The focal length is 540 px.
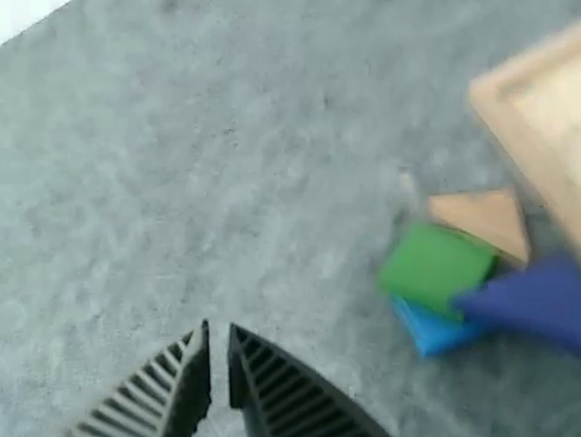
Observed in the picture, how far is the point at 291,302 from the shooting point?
22.2 centimetres

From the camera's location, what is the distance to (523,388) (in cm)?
19.0

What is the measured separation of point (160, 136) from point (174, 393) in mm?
204

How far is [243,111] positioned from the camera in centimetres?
27.0

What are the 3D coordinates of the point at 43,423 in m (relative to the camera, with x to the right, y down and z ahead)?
(-0.108, 0.090, 0.229)

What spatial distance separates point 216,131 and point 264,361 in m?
0.180

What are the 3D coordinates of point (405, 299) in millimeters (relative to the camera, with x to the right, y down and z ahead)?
(41, 29, 199)

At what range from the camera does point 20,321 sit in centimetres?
25.0

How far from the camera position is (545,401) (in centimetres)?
18.7

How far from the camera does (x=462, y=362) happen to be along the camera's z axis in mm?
198

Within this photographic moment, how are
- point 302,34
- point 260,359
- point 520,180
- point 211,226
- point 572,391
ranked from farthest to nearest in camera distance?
point 302,34, point 211,226, point 520,180, point 572,391, point 260,359

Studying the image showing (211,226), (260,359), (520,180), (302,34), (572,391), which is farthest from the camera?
(302,34)

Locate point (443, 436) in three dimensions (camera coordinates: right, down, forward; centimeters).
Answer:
(5.2, 7.5, 19.0)

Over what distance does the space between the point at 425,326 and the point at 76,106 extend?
23.6 cm

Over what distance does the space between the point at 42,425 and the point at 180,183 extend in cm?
12.6

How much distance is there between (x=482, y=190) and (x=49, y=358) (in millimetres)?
201

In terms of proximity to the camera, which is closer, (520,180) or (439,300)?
(439,300)

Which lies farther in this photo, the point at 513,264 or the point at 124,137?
the point at 124,137

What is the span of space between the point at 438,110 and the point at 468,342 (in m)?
0.100

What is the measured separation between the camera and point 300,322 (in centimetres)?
21.8

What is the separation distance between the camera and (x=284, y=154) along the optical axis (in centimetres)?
25.4

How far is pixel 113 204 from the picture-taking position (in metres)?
0.267

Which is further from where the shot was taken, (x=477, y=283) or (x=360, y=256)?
(x=360, y=256)
